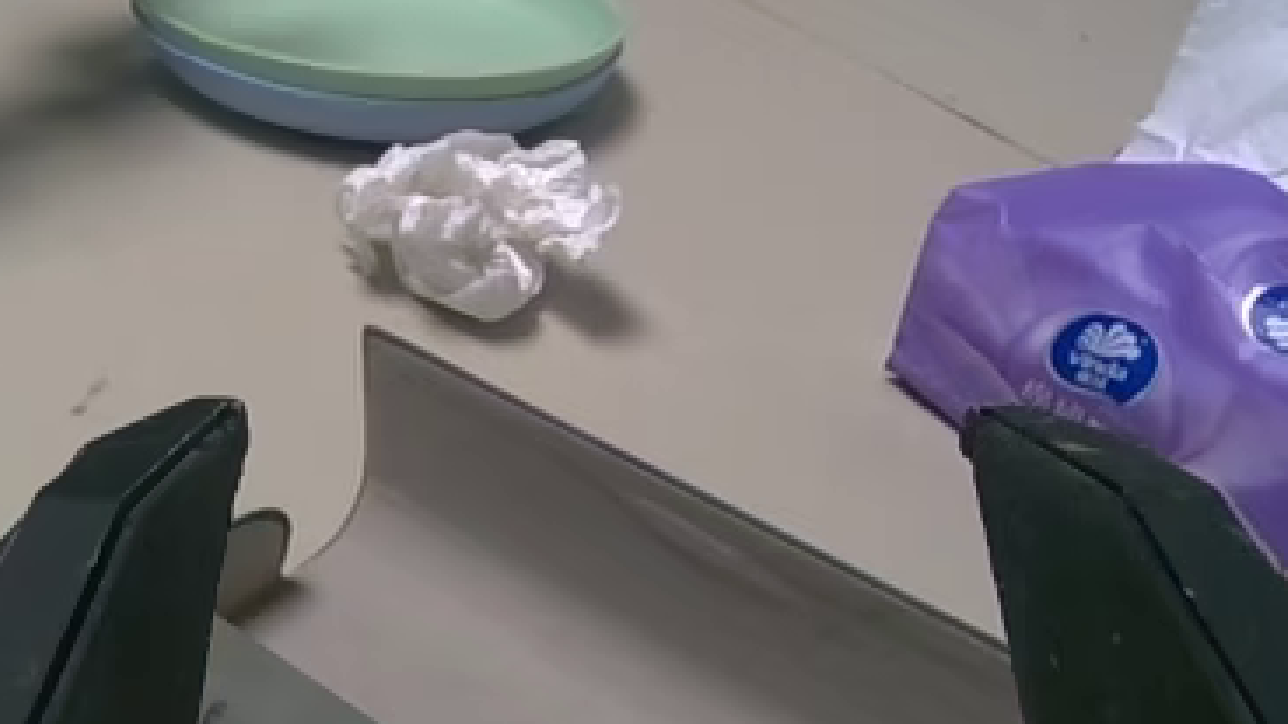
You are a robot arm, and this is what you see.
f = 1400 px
Would pulling the white tissue toward the purple tissue pack mean dragging it to the left in the image?
[A] yes
[B] no
[B]
Between the claim that the white tissue is further left than the purple tissue pack and the claim that the purple tissue pack is further left than the white tissue, which is mistaken, the first claim or the second claim?
[A] the first claim
[B] the second claim
[B]
